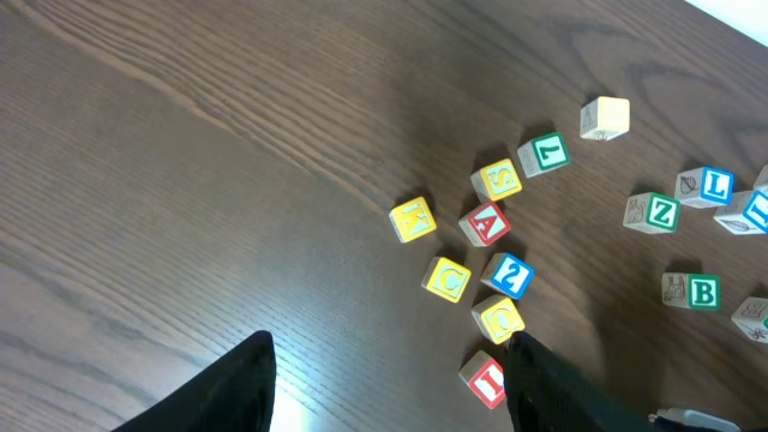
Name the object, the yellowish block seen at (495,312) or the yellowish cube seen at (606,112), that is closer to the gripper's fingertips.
the yellowish block

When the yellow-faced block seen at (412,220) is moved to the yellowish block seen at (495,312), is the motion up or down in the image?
down

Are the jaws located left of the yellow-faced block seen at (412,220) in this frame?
yep

